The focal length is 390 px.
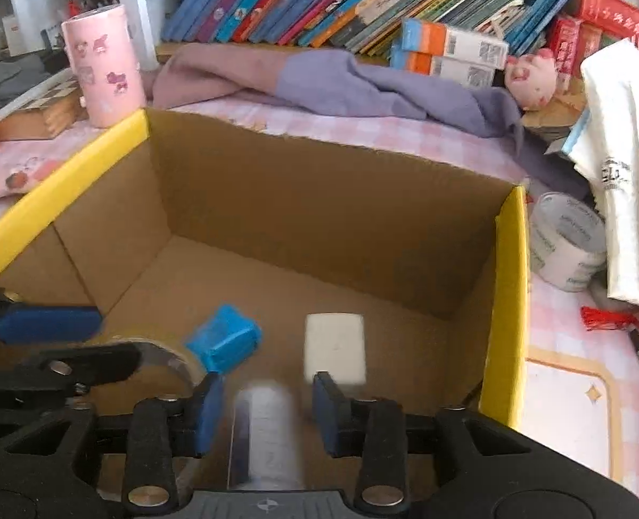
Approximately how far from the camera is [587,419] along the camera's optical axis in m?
0.212

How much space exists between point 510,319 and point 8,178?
17.35 inches

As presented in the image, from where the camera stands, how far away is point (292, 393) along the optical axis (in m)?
0.220

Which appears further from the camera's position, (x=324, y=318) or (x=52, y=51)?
(x=52, y=51)

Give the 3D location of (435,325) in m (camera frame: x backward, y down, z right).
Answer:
(-0.256, 0.043, 0.079)

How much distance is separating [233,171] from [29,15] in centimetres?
87.6

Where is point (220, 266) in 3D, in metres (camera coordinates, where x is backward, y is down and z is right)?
(-0.286, 0.005, -0.072)

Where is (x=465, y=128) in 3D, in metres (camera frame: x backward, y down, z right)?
(-0.463, -0.167, 0.188)

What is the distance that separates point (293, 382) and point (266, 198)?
0.113 metres

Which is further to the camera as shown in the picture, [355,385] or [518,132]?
[518,132]

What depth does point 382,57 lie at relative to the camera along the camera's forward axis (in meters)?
0.541

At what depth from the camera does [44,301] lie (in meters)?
0.189

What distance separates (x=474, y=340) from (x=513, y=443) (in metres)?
0.110

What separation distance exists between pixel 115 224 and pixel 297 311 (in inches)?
5.27

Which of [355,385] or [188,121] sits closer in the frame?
[355,385]

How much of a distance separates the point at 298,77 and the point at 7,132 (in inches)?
17.14

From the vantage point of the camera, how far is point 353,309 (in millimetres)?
264

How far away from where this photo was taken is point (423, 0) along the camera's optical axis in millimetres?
461

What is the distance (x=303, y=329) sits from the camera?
9.93 inches

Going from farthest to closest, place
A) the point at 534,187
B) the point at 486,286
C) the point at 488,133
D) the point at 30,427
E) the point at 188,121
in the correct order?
the point at 488,133
the point at 534,187
the point at 188,121
the point at 486,286
the point at 30,427

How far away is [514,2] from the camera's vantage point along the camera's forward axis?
420 mm

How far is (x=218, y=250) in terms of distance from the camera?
296 millimetres

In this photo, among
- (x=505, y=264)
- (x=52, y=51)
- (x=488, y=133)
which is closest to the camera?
(x=505, y=264)
